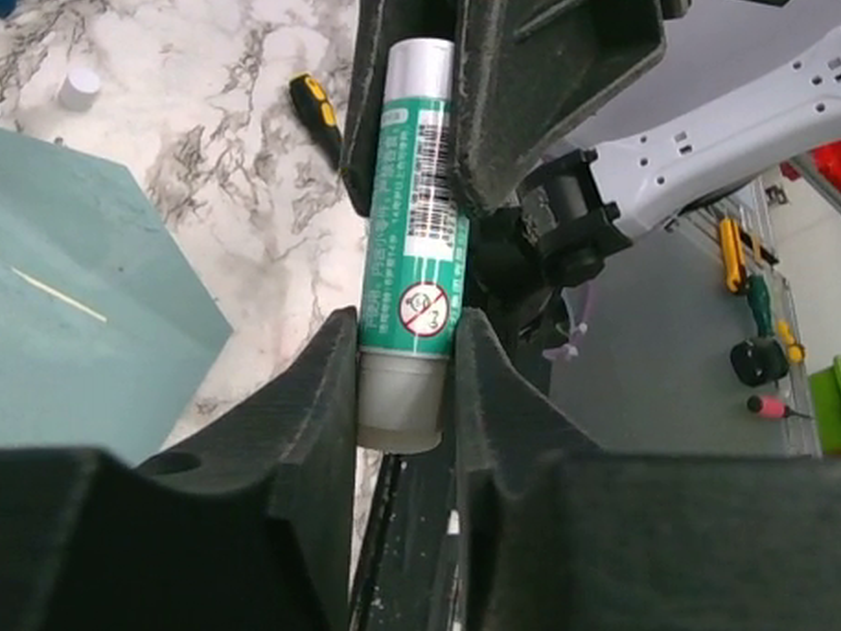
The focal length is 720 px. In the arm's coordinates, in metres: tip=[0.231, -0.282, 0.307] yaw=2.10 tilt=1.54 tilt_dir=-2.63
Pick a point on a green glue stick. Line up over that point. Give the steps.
Green glue stick: at (418, 236)
Where the gripper would land: (45, 581)
Offset right in the picture ≈ -0.013 m (measured parallel to the ground, though from here the point appears right of the landing spot)
Offset up in the picture ≈ 0.006 m
Picture right, in the arm's axes = (cos(yaw), sin(yaw)) = (cos(2.10), sin(2.10)) = (-0.505, 0.863)
Picture up, in the arm's axes = (-sin(yaw), cos(yaw)) = (-0.863, -0.505)
Move = offset right × picture right + offset up × picture up = -0.013 × (-0.505, 0.863) + 0.006 × (-0.863, -0.505) = (0.001, -0.014) m
Goal = tip + move = (0.231, -0.282) + (0.001, -0.014) = (0.232, -0.296) m
Distance to move = √(0.001² + (-0.014)²) = 0.014 m
Lined up before moving (within 0.02 m)? 0.014 < 0.02, so yes
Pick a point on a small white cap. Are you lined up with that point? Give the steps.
Small white cap: at (402, 387)
Where the gripper would land: (45, 581)
Offset right in the picture ≈ -0.005 m (measured parallel to the ground, though from here the point appears right of the landing spot)
Offset up in the picture ≈ -0.016 m (measured parallel to the ground, though from here the point appears above the landing spot)
Picture right, in the arm's axes = (cos(yaw), sin(yaw)) = (cos(2.10), sin(2.10)) = (-0.505, 0.863)
Picture up, in the arm's axes = (-sin(yaw), cos(yaw)) = (-0.863, -0.505)
Move = offset right × picture right + offset up × picture up = -0.005 × (-0.505, 0.863) + (-0.016) × (-0.863, -0.505) = (0.016, 0.004) m
Goal = tip + move = (0.231, -0.282) + (0.016, 0.004) = (0.247, -0.278) m
Distance to move = √(0.016² + 0.004²) = 0.016 m
Lined up (within 0.02 m)? 0.016 < 0.02, so yes
